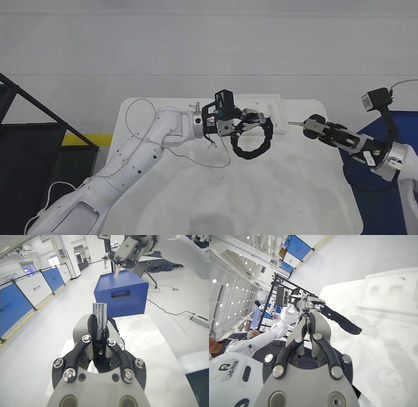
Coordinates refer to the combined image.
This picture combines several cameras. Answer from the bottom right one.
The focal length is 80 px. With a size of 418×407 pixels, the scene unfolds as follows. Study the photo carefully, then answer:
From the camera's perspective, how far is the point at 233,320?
5210 mm

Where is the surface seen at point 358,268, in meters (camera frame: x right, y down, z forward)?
(0.783, -0.802, 1.208)

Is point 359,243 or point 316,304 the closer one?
point 316,304

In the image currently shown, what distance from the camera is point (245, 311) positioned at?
5.507m

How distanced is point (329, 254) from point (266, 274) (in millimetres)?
5178

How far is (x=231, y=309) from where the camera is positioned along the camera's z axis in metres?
4.767

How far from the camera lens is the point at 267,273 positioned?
5.479m

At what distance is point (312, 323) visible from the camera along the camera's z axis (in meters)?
0.110

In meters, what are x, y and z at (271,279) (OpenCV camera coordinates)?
(-2.844, -2.830, 5.585)

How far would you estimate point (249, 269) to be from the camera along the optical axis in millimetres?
5081

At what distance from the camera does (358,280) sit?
0.535m

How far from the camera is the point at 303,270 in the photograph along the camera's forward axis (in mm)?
3662

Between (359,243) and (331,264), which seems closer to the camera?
(359,243)

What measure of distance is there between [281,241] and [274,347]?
5.098 meters

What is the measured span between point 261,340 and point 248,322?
5.912 metres

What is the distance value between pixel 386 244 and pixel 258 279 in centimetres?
688.6
